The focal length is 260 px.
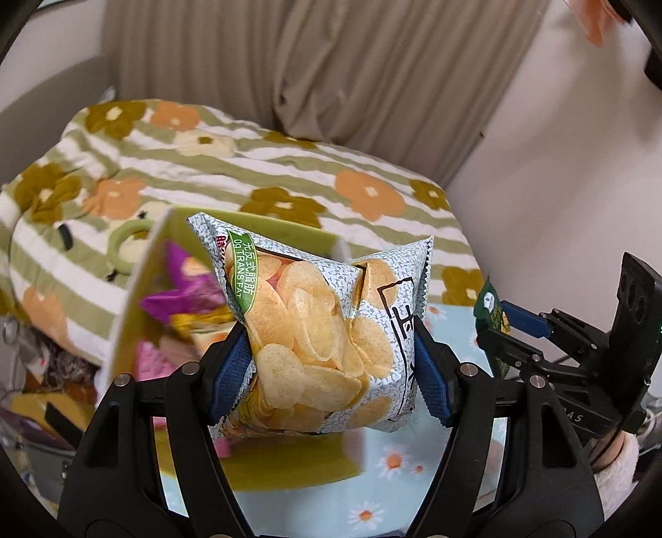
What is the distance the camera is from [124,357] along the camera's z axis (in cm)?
17.8

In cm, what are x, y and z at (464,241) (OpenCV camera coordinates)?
(59.1, -6.1, 101.7)

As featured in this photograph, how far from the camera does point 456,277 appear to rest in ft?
2.831

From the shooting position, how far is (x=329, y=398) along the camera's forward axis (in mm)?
79

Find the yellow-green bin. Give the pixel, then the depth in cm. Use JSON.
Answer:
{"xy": [137, 289], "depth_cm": 21.6}

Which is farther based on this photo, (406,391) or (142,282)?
(142,282)

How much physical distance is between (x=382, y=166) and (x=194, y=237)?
3.569 feet

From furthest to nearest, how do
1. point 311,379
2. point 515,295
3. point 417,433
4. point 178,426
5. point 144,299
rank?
point 515,295 > point 417,433 > point 144,299 > point 311,379 > point 178,426

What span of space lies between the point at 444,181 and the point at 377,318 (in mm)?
1589

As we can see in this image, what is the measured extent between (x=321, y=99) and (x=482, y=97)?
0.890m

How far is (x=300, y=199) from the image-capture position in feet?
2.758

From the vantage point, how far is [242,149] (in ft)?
3.107

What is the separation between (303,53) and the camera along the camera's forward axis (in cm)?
83.0

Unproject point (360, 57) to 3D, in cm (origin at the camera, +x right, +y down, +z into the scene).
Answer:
(14.1, -91.4, 91.2)

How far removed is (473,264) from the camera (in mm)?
936

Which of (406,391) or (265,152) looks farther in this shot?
(265,152)

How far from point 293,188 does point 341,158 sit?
359 millimetres

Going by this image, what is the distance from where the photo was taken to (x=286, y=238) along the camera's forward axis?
34.9 centimetres
